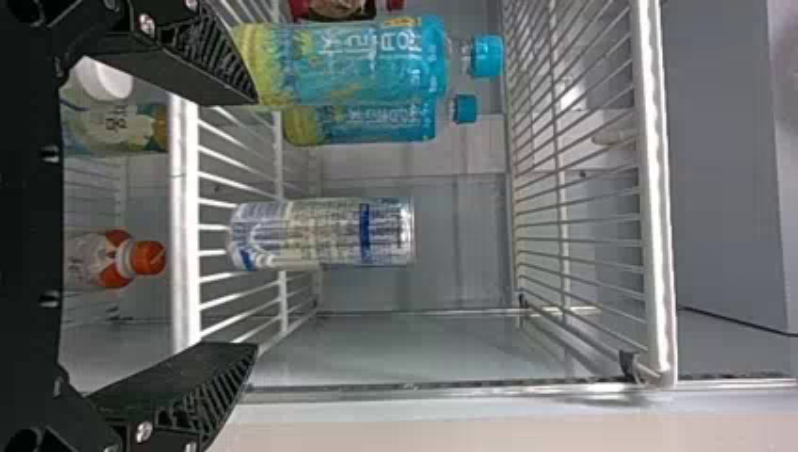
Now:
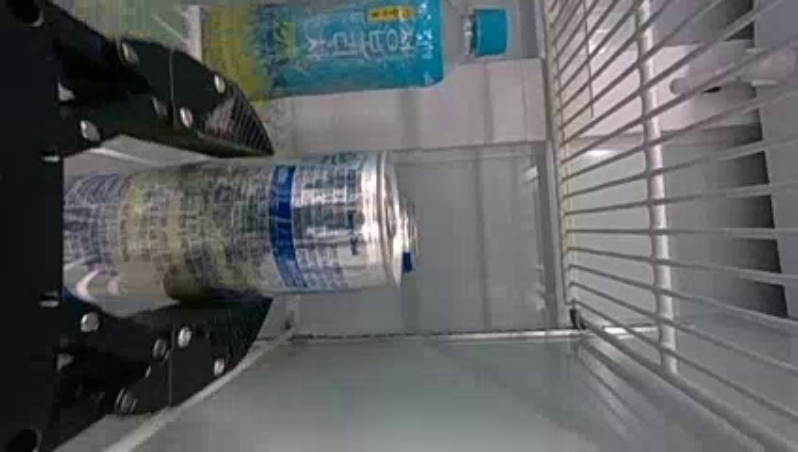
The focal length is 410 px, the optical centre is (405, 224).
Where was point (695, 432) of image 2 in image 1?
[572, 351]
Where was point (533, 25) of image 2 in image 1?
[498, 88]
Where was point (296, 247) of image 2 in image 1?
[370, 244]
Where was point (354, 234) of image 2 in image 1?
[399, 238]
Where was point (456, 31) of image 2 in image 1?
[444, 107]
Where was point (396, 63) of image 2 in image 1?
[406, 128]
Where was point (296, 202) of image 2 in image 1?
[371, 222]
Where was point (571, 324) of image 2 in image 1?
[519, 305]
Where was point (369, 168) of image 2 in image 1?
[406, 206]
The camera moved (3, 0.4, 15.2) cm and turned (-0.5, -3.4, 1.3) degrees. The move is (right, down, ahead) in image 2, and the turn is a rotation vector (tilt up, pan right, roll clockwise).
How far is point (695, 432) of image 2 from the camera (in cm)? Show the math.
In image 1: (572, 351)
Lens distortion: small
Without the rotation = (572, 351) rotated by (0.5, 3.4, -1.3) degrees = (604, 346)
Parallax in x = 604 − 695 = -91 px
Pixels from centre = 604 − 405 = 199 px
Depth = (focal length × move right − pixels from centre × move ahead) ÷ parallax = (410 × 3 − 199 × 15.2) ÷ (-91) = (1230 − 3024.8) ÷ (-91) = -1794.8 ÷ (-91) = 19.7 cm
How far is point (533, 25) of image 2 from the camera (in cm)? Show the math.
In image 1: (498, 88)
Lens distortion: small
Without the rotation = (498, 88) rotated by (0.5, 3.4, -1.3) degrees = (521, 80)
Parallax in y = 80 − 25 = 55 px
Pixels from centre = 80 − 224 = -144 px
Depth = (focal length × move down − pixels from centre × move ahead) ÷ parallax = (410 × 0.4 − (-144) × 15.2) ÷ 55 = (164 − (-2188.8)) ÷ 55 = 2352.8 ÷ 55 = 42.8 cm
